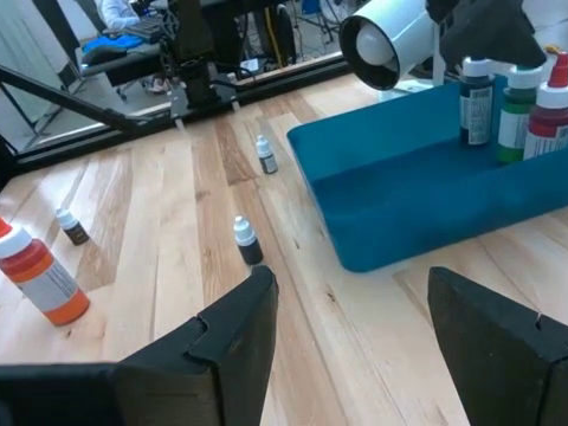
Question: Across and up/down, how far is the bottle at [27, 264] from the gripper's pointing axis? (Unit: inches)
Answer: Left 9.6 in, down 3.5 in.

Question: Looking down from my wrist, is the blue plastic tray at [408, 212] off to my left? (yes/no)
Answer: No.

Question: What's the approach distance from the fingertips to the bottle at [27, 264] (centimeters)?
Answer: 17.5 cm.

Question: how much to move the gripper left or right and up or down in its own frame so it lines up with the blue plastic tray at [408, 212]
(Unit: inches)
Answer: Right 2.3 in, down 1.7 in.

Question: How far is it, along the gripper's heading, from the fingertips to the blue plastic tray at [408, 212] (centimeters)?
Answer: 17.5 cm.

